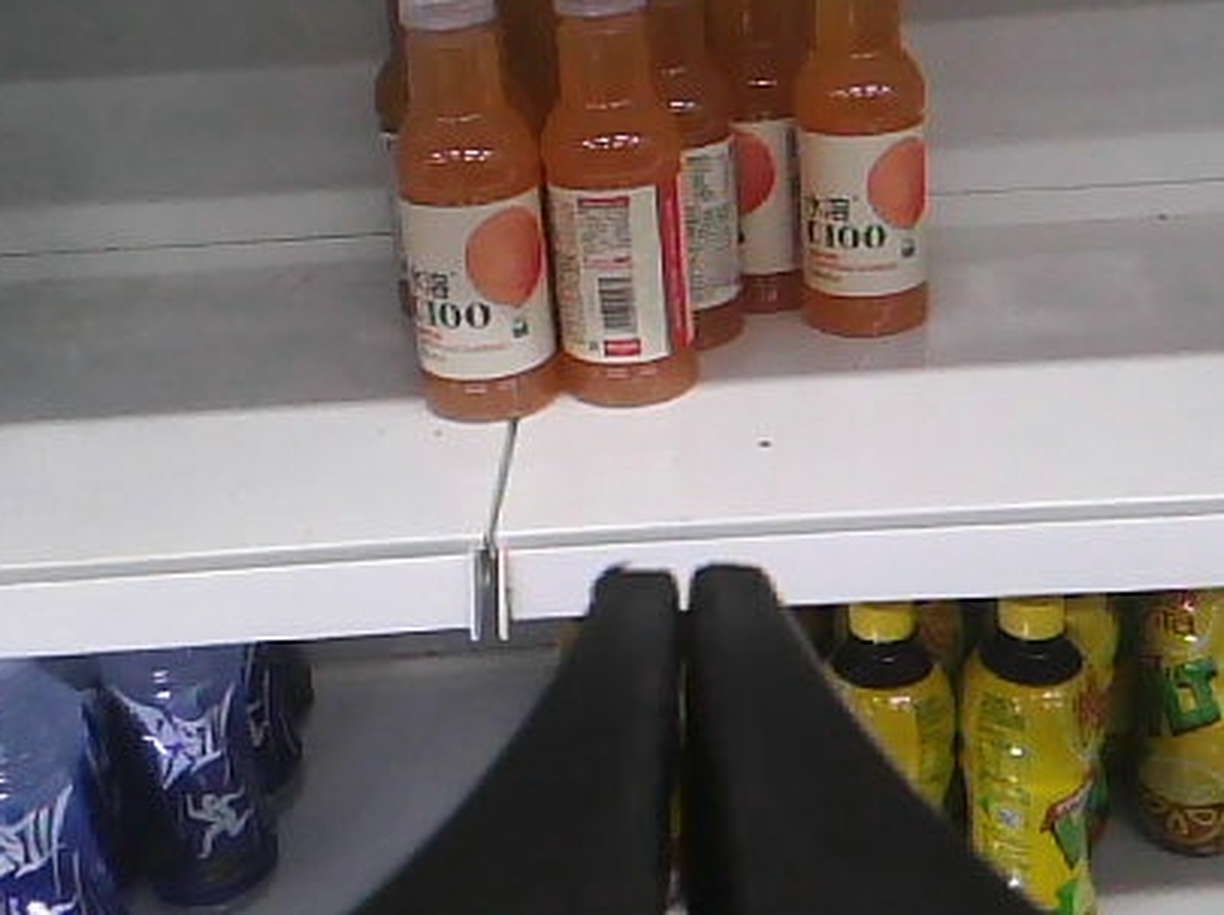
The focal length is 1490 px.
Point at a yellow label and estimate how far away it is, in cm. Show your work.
Position in the image: (1026, 741)
Edge pixels: (968, 794), (1089, 794)
Size in the image = 1089 - 968 = 121 px
True size ~ 5.5 cm
Distance from the camera = focal length * true size / size in the image = 1490 * 5.5 / 121 = 67.7 cm
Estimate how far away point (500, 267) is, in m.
0.656
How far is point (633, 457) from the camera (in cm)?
64.0
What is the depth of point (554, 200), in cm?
65.8
